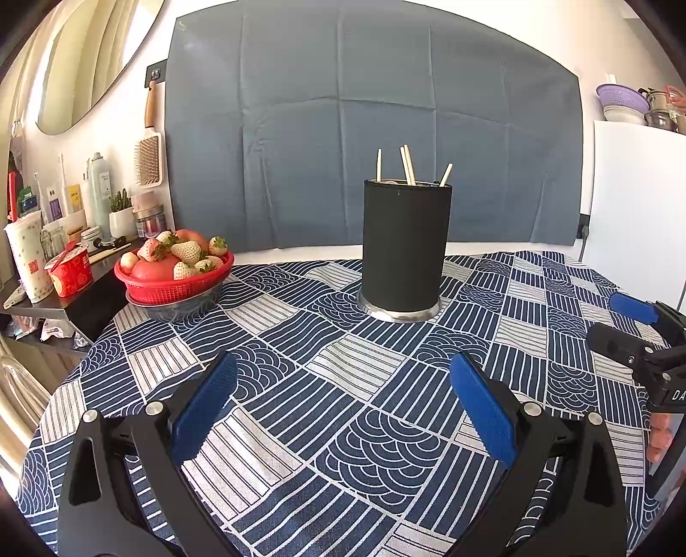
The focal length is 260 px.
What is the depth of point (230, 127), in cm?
43.5
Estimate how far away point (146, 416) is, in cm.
5.7
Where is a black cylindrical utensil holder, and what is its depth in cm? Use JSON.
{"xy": [406, 219], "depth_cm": 26.9}
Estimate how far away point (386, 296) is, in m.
0.312
